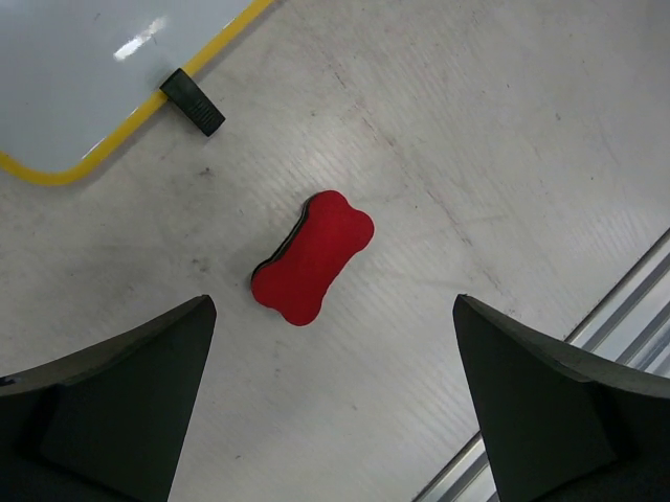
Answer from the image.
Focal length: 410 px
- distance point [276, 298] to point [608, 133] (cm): 24.8
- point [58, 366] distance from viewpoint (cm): 8.4
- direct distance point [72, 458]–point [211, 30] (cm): 17.7
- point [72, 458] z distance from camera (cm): 7.2
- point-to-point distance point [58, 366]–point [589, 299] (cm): 31.0
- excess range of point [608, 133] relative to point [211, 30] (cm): 9.3
